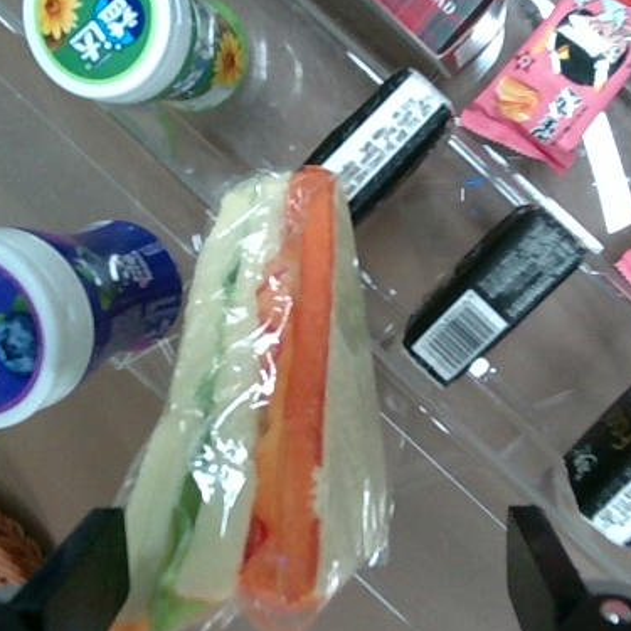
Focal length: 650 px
in-plane offset from the tool axis to the sandwich at pixel 273,408 - 13 mm left and 22 mm up
distance from camera to the sandwich at pixel 273,408 - 164 mm
